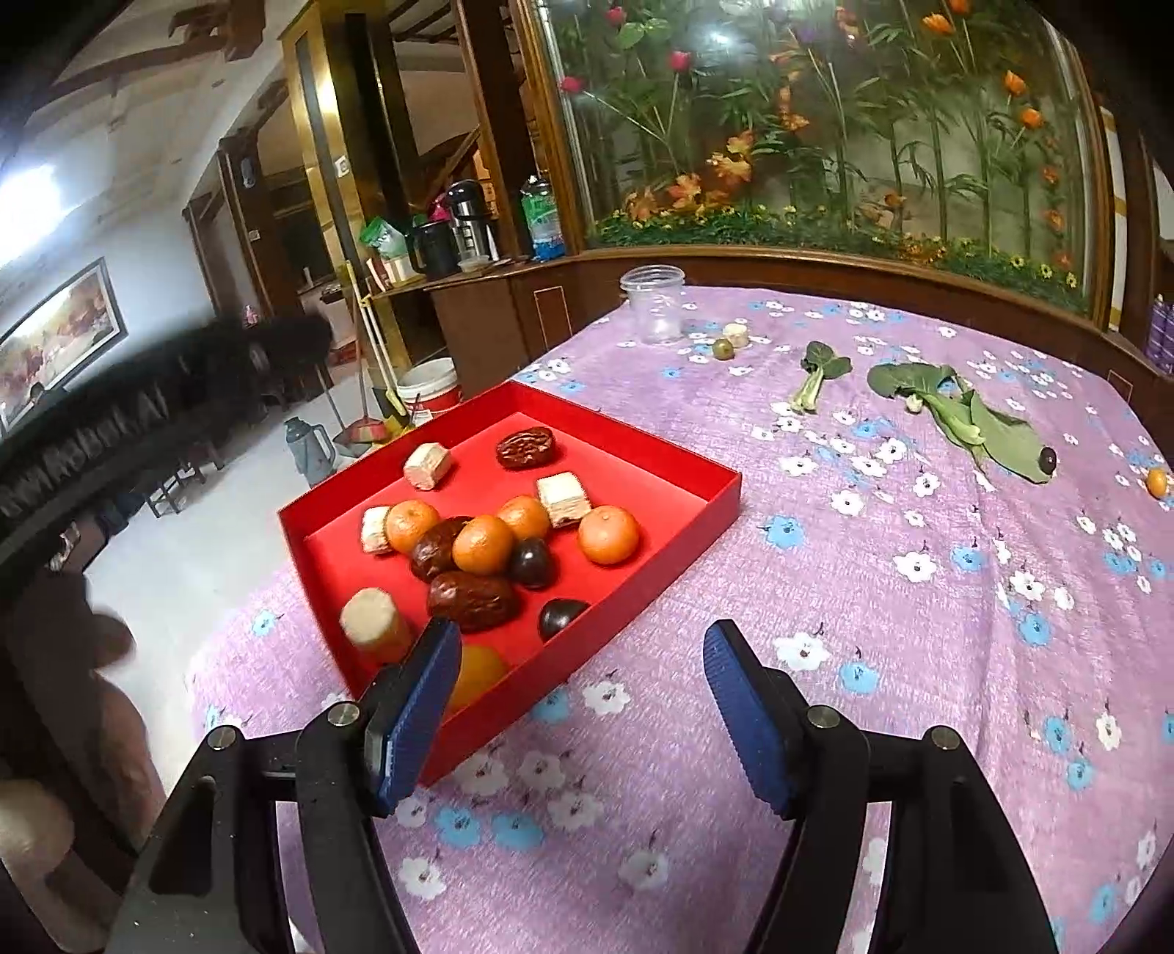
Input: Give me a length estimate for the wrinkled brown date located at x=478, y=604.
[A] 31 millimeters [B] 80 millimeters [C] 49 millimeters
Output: C
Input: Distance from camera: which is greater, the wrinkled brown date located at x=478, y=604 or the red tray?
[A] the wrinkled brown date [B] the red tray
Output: B
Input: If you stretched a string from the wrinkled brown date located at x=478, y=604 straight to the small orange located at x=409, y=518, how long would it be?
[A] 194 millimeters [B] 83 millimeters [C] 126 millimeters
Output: B
